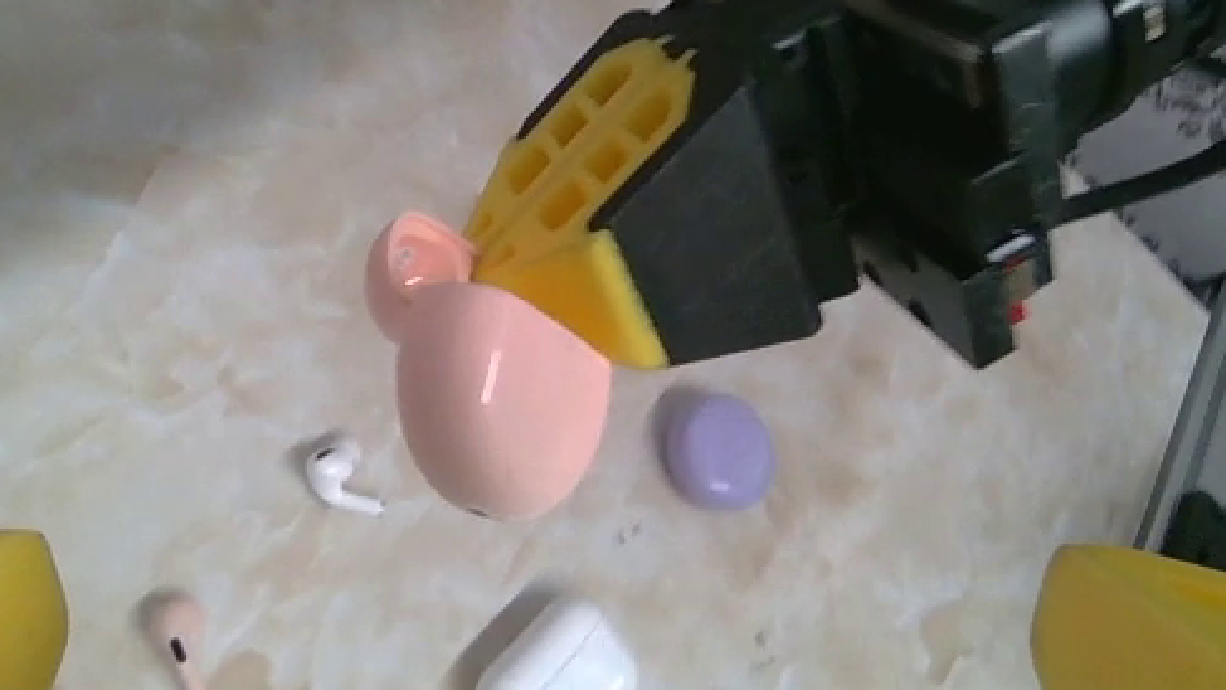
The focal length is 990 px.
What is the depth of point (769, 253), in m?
0.183
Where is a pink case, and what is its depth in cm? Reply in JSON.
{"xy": [502, 401], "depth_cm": 15.5}
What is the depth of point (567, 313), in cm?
18.2
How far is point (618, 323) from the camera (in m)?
0.180
